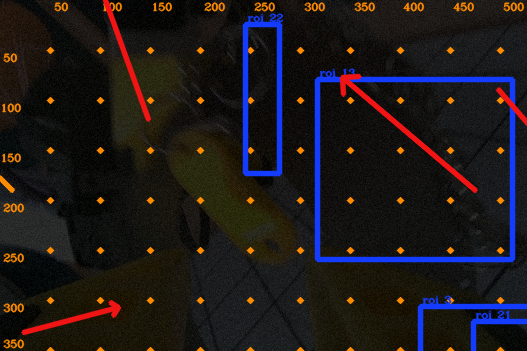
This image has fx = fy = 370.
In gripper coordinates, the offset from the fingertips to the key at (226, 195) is 0.6 centimetres to the left, 0.5 centimetres up and 2.2 centimetres forward.
